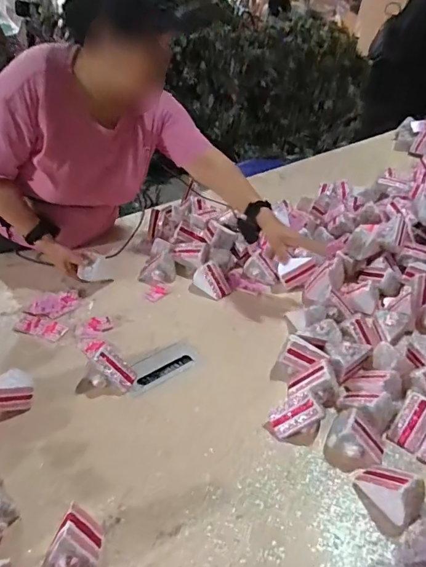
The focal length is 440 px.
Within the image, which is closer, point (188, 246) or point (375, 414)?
point (375, 414)

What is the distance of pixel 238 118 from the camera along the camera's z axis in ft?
9.081

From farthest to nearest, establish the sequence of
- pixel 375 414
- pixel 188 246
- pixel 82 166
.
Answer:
1. pixel 188 246
2. pixel 82 166
3. pixel 375 414

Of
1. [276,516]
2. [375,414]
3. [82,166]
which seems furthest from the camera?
[82,166]

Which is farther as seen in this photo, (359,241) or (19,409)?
(359,241)

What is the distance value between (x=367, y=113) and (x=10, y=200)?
1.699 m

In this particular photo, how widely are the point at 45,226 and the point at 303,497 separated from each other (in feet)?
2.618

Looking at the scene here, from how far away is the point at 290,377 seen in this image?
841 mm

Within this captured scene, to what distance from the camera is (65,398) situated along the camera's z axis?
2.639 feet

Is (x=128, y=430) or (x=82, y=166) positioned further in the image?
(x=82, y=166)

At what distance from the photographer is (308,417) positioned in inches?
28.48

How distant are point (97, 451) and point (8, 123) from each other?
0.659 meters

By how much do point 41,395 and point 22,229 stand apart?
1.579 feet

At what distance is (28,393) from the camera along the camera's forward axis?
0.769 metres

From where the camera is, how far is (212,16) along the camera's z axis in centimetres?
250.1

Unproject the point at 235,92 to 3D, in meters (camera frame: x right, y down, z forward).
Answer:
(0.139, -1.179, 2.735)

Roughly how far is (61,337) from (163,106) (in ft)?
1.886

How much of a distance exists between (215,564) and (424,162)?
4.463 ft

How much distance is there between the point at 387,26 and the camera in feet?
5.993

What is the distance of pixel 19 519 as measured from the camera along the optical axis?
2.095 ft

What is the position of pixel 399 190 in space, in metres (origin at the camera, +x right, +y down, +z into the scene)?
(0.557, -0.278, 1.322)

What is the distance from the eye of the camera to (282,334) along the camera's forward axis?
37.40 inches

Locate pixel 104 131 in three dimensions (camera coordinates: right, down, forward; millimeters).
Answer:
(-231, -324, 943)
